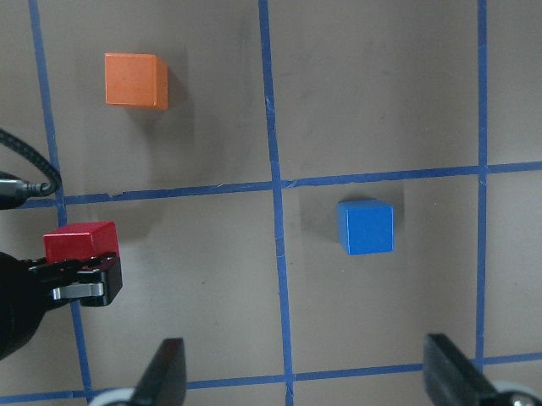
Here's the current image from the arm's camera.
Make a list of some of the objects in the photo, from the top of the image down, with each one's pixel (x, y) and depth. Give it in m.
orange cube: [131, 80]; 0.379 m
blue cube: [365, 227]; 0.407 m

